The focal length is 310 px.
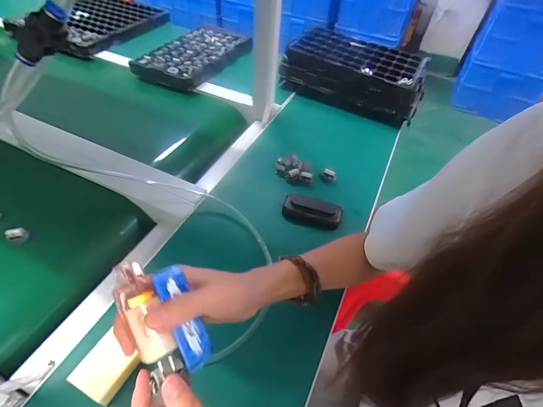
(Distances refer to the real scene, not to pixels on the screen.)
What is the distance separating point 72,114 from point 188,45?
1.341 feet

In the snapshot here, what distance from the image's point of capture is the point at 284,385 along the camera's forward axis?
0.393 metres

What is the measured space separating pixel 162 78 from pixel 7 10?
3.209 feet

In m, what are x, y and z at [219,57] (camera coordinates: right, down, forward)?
(-0.151, -0.427, 0.906)

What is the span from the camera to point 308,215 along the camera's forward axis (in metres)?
0.554

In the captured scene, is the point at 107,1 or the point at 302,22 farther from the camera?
the point at 302,22

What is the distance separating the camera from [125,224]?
58.7 centimetres

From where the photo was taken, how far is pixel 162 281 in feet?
0.764

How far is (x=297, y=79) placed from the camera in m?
0.847

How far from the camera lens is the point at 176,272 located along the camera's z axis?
0.786ft

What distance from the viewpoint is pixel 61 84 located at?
2.510 feet

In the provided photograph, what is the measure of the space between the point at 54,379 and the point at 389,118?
820mm

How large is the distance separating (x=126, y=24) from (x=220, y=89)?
20.13 inches

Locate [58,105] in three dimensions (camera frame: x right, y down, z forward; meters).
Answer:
(-0.554, -0.256, 0.812)

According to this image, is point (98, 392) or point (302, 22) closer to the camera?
point (98, 392)

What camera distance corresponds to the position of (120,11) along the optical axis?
114.0 cm

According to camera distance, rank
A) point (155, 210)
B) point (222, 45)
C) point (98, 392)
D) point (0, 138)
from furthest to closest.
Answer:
point (222, 45) → point (0, 138) → point (155, 210) → point (98, 392)

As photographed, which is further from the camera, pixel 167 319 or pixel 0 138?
pixel 0 138

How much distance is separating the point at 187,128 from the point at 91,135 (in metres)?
0.281

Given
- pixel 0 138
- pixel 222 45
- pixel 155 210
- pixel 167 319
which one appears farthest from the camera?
pixel 222 45

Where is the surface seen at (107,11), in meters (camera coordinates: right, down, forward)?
(-0.593, -0.696, 1.127)

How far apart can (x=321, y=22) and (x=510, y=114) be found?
1.509m

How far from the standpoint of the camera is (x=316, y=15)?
2.284 meters
